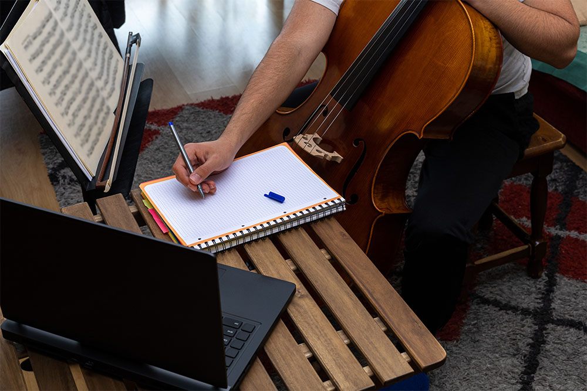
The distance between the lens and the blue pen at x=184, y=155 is 1.39 m.
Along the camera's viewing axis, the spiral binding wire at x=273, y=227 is 1.33 m out.
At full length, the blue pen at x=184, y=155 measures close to 0.13 m.
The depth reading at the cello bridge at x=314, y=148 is 1.61 m.
